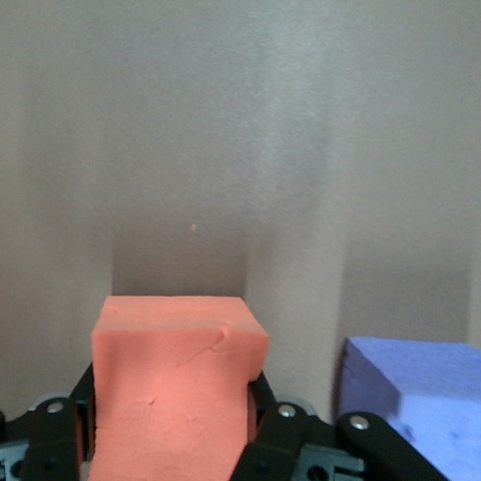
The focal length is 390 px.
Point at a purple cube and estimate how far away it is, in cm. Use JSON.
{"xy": [429, 402], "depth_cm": 13.5}
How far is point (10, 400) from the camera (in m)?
0.20
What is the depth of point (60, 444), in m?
0.10
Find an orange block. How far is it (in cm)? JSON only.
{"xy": [173, 392], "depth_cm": 13.8}
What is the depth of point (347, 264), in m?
0.19
